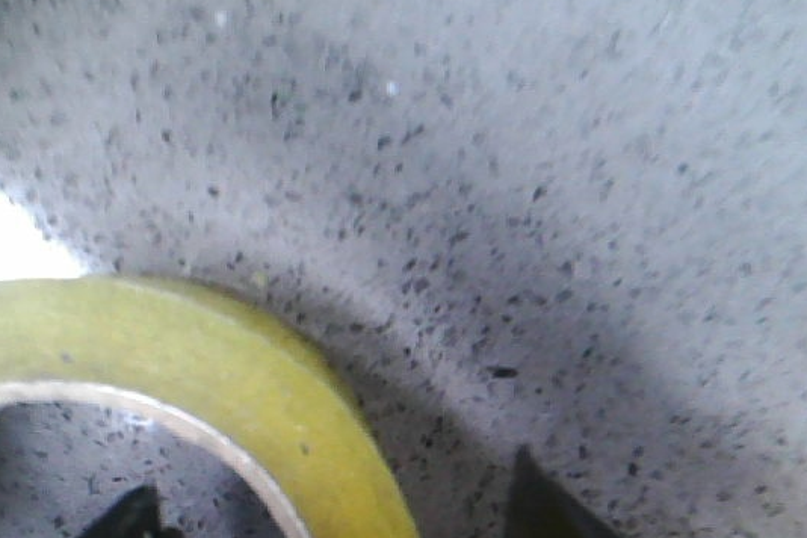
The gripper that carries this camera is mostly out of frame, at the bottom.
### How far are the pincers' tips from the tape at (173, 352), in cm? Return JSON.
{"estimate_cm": 4.0}

